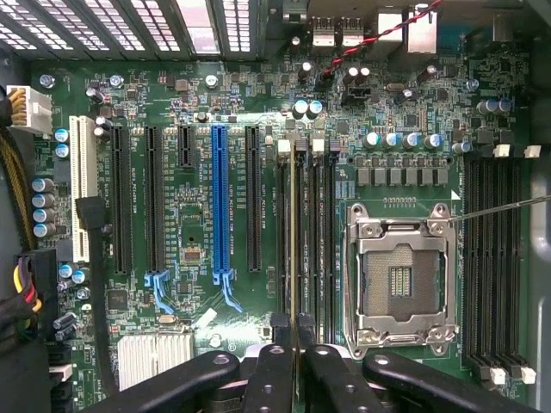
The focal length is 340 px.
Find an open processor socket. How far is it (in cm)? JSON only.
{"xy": [401, 283], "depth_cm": 22.1}
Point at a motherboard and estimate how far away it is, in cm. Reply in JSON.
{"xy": [199, 224], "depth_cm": 21.5}
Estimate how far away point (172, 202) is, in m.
0.213
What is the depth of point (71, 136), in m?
0.194
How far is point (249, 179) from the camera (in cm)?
21.1
